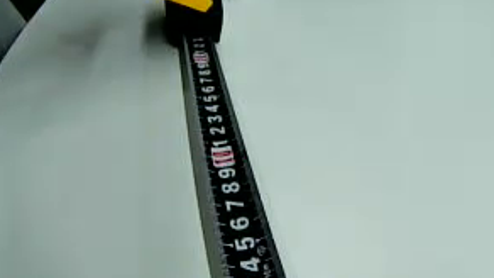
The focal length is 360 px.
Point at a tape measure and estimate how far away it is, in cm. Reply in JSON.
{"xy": [242, 250], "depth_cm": 14.6}
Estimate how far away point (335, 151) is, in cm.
20.1
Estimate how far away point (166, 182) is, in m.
0.179
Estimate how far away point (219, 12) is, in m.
0.263
